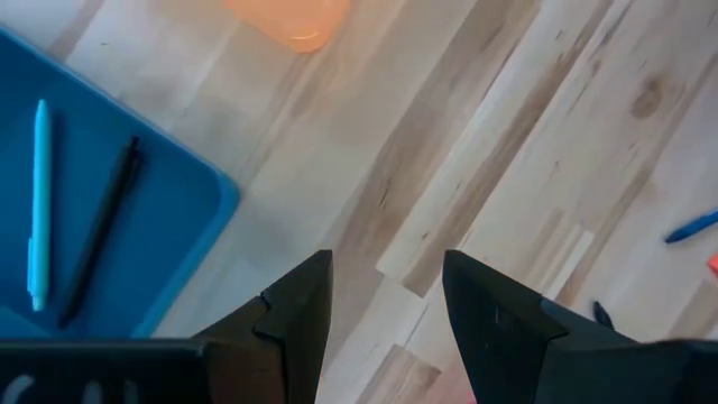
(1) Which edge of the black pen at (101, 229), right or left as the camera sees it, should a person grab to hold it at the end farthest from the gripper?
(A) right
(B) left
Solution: B
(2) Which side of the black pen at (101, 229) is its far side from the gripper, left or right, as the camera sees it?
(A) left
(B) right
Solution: A
